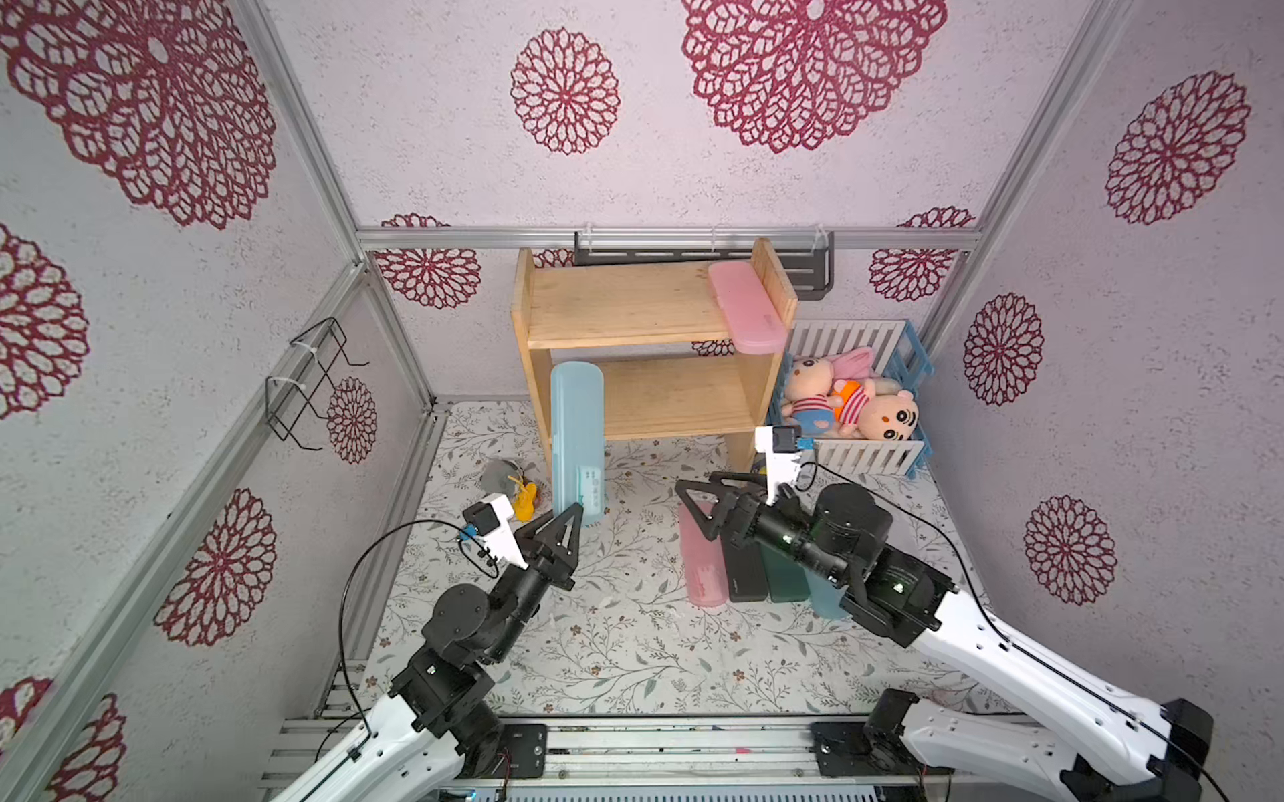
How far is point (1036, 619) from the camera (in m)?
0.86
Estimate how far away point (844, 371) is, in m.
1.14
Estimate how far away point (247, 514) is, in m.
0.71
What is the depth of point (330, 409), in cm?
90.6
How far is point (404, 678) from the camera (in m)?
0.54
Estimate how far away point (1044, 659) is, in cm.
44.2
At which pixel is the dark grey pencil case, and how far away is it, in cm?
(745, 560), 94.3 cm
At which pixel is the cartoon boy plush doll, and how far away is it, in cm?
(859, 410), 105.4 cm
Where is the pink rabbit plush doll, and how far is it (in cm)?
(811, 381), 107.0 cm
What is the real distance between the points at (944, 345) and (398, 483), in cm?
127.1
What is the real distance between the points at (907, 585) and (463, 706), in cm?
47.9
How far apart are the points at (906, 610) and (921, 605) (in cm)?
2.6
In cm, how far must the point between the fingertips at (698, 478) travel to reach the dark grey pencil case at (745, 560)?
37.2
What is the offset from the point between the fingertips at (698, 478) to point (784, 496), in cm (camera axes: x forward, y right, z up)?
-4.9, 9.6, -1.9
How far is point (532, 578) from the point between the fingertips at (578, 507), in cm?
11.1
